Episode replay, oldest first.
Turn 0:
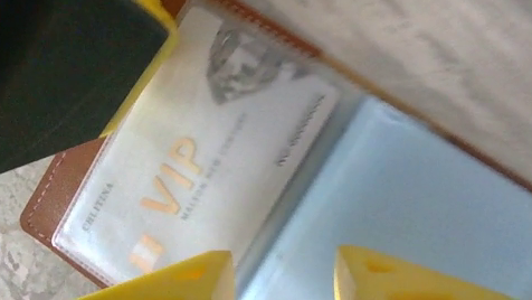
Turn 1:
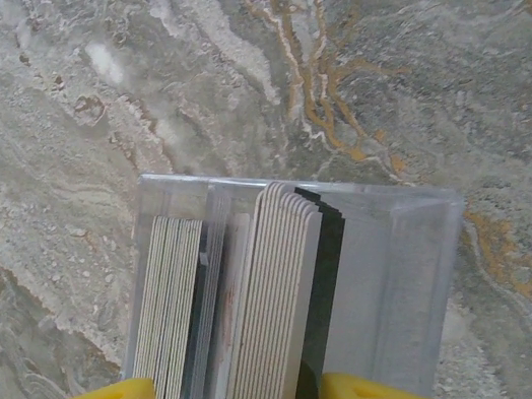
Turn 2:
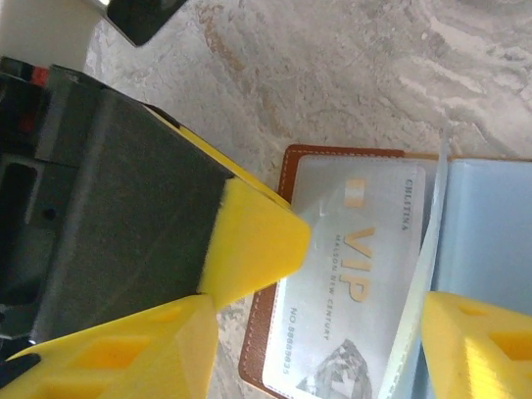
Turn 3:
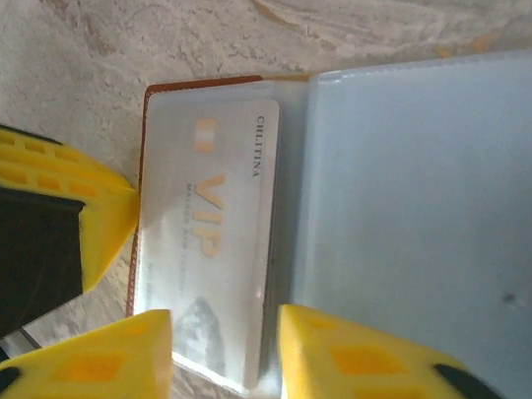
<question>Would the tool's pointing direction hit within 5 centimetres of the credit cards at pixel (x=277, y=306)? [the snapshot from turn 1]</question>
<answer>yep</answer>
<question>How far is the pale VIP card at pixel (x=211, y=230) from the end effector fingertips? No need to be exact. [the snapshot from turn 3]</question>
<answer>4 centimetres</answer>
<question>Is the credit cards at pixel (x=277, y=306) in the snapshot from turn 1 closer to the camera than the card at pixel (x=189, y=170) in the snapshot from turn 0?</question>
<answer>yep</answer>
